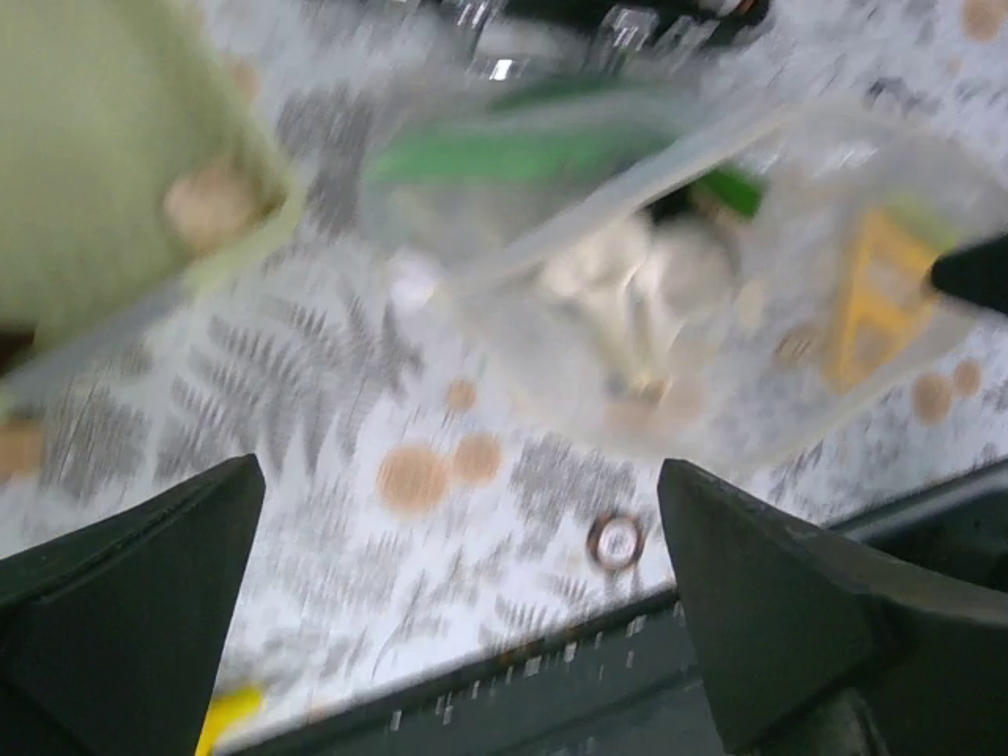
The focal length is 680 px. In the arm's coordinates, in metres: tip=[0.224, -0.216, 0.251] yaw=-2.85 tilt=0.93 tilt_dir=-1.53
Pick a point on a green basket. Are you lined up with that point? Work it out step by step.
Green basket: at (7, 122)
Spot straight below the gripper: (329, 425)
Offset right in the image ≈ -0.158 m
Offset up in the image ≈ 0.152 m
Image right, in the arm's axes = (cos(yaw), sin(yaw)) = (cos(-2.85), sin(-2.85)) = (-0.958, -0.287)
Image up, in the arm's axes = (-sin(yaw), cos(yaw)) = (0.287, -0.958)
Move = offset right * image right + offset up * image up = -0.158 * (-0.958, -0.287) + 0.152 * (0.287, -0.958) = (0.195, -0.100) m
New position = tip + move = (0.224, -0.216) + (0.195, -0.100) = (0.419, -0.316) m
Distance to move = sqrt(0.195^2 + (-0.100)^2) = 0.219 m
Lined up (within 0.02 m)? 0.219 >= 0.02, so no
